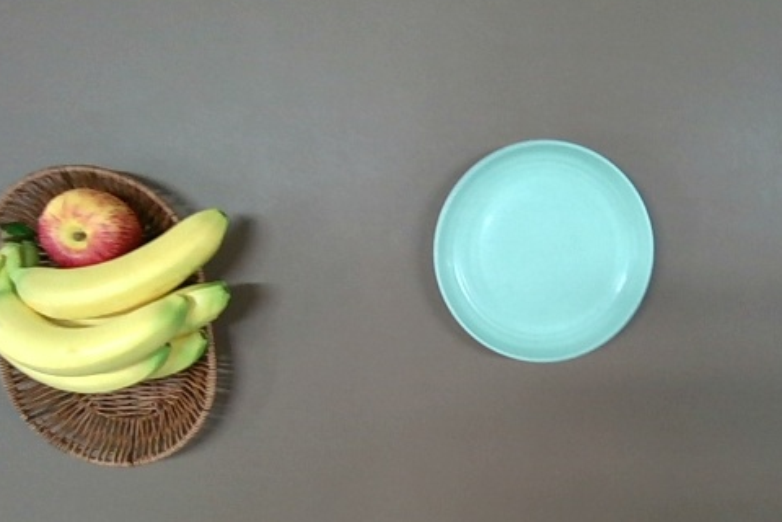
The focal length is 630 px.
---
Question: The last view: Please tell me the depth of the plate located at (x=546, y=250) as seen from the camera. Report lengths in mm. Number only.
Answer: 591

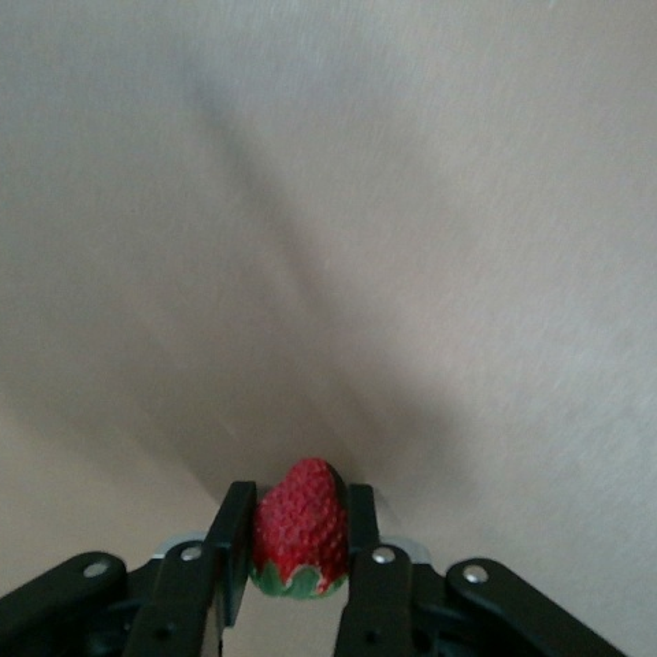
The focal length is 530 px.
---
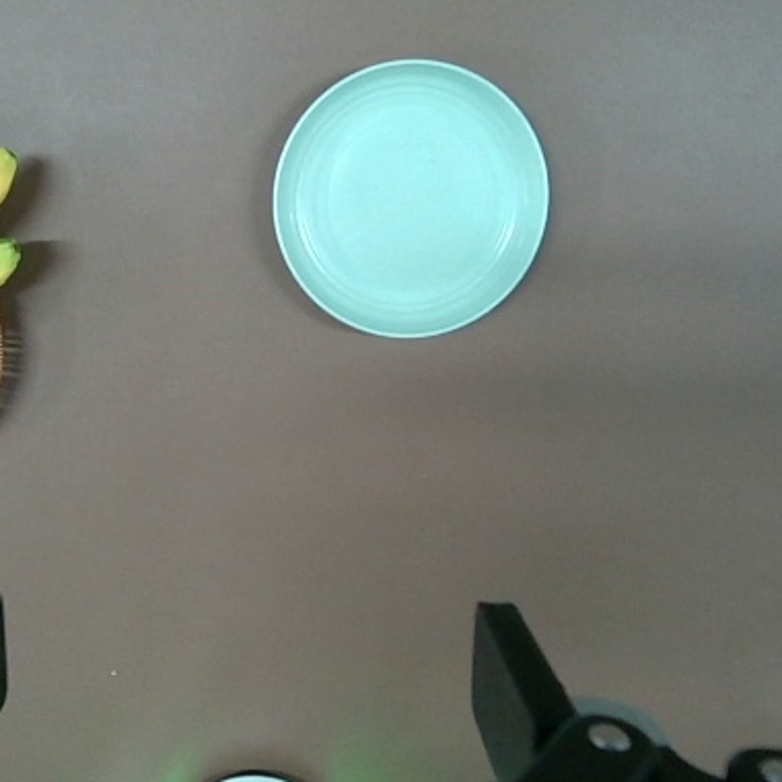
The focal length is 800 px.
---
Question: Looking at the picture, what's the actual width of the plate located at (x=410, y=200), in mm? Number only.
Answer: 199

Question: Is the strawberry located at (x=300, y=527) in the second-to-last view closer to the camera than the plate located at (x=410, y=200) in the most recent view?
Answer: Yep.

